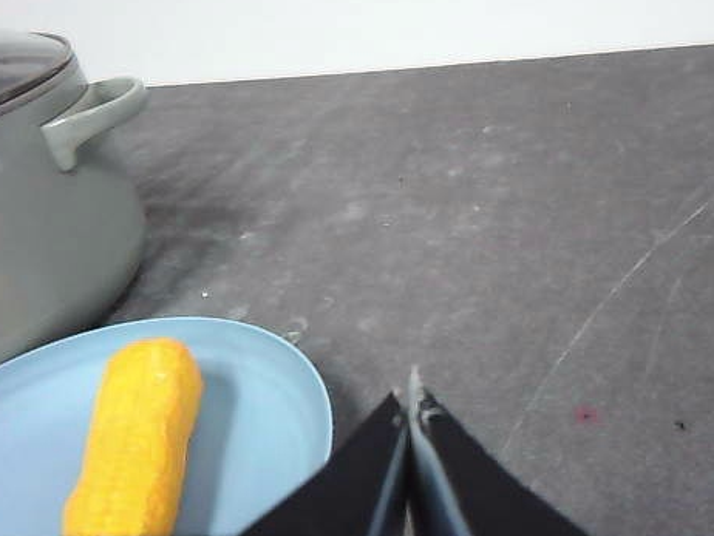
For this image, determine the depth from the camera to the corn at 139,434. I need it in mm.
roughly 273 millimetres
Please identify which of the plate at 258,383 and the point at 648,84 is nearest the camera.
the plate at 258,383
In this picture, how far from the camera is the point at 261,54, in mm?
roughly 800 millimetres
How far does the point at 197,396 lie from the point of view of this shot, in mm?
roughly 312 millimetres
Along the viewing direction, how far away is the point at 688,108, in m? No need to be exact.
roughly 0.54 metres
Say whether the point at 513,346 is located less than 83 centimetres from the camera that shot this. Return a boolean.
true
